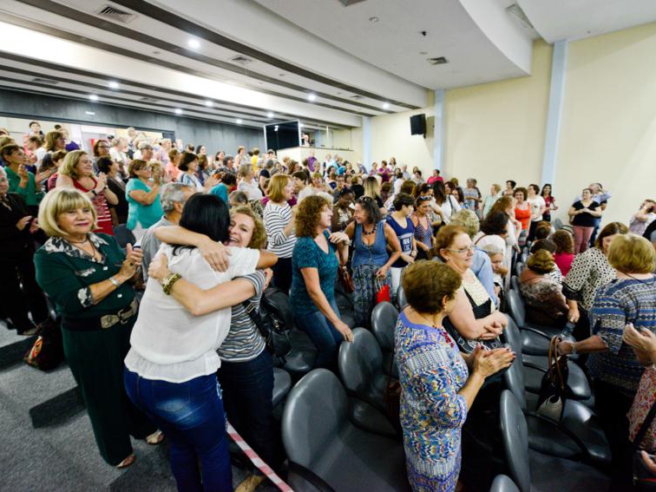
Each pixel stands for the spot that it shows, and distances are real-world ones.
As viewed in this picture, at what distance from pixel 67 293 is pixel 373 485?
1577mm

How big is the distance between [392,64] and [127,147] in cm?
612

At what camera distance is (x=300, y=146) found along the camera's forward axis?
11.4m

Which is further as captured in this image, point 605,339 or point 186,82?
point 186,82

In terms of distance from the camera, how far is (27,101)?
863 cm

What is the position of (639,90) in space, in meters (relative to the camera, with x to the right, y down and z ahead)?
(6.64, -3.30, 6.36)

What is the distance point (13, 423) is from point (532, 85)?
1060cm

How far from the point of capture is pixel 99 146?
4110mm

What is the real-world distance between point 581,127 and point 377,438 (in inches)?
350

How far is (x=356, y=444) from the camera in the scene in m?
1.61

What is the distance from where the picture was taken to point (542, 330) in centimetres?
275

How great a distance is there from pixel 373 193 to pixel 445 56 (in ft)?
13.0

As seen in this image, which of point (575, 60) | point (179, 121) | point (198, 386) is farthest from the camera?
point (179, 121)

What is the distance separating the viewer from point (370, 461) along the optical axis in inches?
60.1

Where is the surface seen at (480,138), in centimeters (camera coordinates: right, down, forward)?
(457, -322, 917)

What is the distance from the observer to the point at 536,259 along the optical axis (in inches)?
101

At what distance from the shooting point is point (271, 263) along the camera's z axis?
138cm

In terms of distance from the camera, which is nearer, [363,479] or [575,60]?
[363,479]

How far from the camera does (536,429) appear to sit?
1.71 meters

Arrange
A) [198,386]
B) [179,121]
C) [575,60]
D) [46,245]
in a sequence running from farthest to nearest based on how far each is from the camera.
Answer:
[179,121] → [575,60] → [46,245] → [198,386]

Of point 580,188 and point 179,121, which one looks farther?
point 179,121

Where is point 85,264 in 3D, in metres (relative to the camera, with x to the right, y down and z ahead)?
(-1.09, 0.08, 1.47)

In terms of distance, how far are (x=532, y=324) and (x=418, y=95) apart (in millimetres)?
9327
